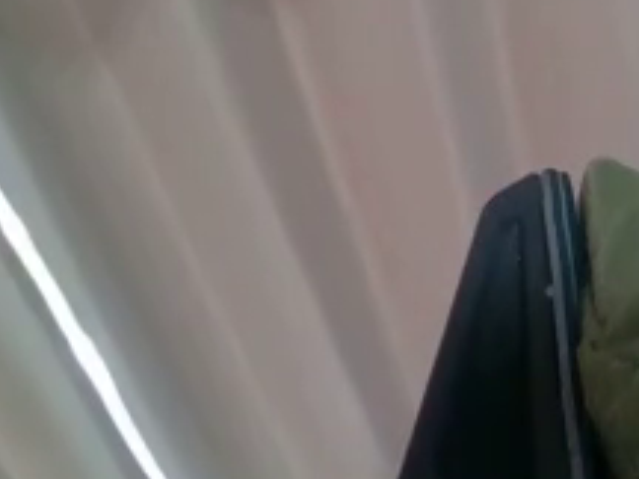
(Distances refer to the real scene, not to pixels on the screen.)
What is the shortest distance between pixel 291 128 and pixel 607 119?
1.095 ft

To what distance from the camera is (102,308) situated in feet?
2.90

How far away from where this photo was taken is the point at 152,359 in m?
0.93

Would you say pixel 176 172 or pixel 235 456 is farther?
pixel 235 456

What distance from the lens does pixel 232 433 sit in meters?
1.01

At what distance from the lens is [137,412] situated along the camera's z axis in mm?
946

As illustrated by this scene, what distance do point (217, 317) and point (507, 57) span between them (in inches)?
14.57

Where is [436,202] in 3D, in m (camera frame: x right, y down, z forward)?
(0.114, -0.039, 0.940)

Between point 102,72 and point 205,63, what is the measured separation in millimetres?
80

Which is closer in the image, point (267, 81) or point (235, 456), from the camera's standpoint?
point (267, 81)

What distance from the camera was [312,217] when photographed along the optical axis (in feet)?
3.00

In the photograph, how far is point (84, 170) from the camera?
2.734ft

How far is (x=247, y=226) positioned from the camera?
89.0 centimetres

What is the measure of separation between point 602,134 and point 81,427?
1.899 feet

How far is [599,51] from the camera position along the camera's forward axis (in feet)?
3.04

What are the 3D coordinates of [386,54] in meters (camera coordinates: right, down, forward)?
(0.060, -0.165, 0.857)

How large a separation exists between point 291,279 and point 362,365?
0.14 m

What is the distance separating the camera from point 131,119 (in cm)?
83.4

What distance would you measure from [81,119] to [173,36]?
0.10 m

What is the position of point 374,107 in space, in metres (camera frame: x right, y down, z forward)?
(0.051, -0.121, 0.883)
